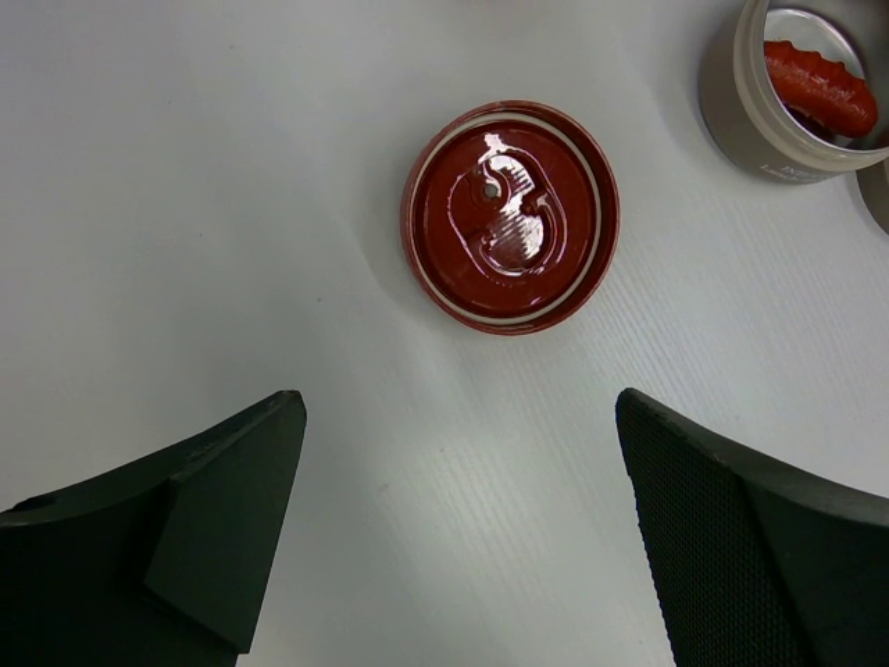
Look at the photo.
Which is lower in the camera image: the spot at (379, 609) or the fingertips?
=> The spot at (379, 609).
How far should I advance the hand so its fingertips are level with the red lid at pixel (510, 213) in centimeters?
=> 15.0 cm.
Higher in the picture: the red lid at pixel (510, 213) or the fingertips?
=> The red lid at pixel (510, 213).
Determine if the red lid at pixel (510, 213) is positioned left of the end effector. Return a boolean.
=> False
